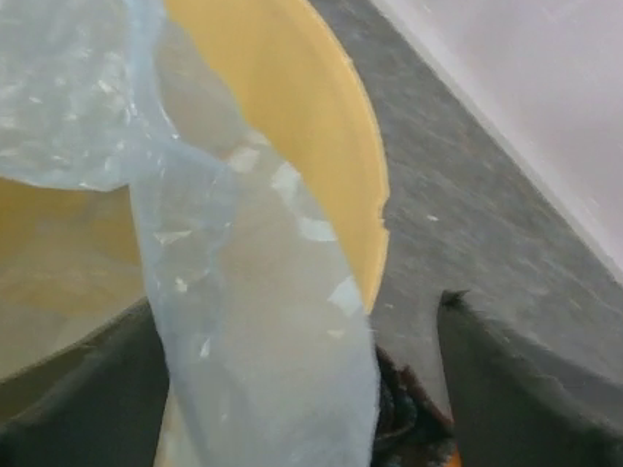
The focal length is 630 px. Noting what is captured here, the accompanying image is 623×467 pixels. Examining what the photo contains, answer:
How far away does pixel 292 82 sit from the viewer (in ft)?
0.87

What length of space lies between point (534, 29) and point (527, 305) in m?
0.25

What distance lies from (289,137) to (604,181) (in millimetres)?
444

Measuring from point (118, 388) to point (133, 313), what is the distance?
0.94 inches

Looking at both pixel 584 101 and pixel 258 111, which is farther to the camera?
pixel 584 101

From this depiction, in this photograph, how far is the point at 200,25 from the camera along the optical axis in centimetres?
27.4

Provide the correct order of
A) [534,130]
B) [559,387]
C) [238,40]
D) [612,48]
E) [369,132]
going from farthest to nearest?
[534,130], [612,48], [238,40], [369,132], [559,387]

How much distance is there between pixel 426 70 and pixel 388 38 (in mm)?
48

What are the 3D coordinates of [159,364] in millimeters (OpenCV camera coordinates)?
(-31, 27, 129)

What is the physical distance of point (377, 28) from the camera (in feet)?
2.00

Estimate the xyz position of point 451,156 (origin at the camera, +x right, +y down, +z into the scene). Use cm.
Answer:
(13.2, -7.2, 59.3)

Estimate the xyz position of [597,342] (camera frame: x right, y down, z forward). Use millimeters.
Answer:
(268, 102, 590)

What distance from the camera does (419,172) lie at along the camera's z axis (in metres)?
0.57

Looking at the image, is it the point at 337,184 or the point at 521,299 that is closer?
the point at 337,184

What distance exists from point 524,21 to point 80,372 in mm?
561

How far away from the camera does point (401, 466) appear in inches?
15.93

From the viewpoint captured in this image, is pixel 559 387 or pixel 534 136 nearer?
pixel 559 387

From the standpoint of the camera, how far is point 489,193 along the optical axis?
1.959 feet

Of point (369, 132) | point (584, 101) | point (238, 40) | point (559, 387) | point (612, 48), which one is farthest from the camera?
point (584, 101)

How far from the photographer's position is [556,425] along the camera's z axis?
0.08 metres

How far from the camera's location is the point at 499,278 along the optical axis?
0.57 m

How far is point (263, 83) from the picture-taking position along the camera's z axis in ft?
0.90

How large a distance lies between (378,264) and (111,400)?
0.14 meters
